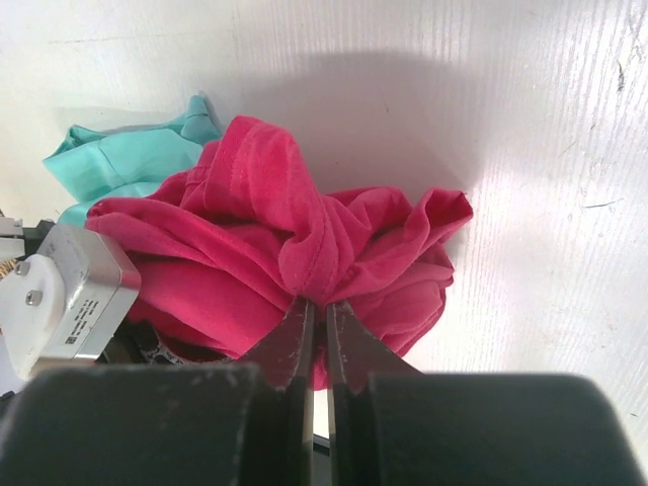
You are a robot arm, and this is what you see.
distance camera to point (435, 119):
23.0 cm
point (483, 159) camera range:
23.2 cm
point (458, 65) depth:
21.0 cm
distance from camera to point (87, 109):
34.0 cm
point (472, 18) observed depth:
19.6 cm
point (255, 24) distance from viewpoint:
24.0 cm
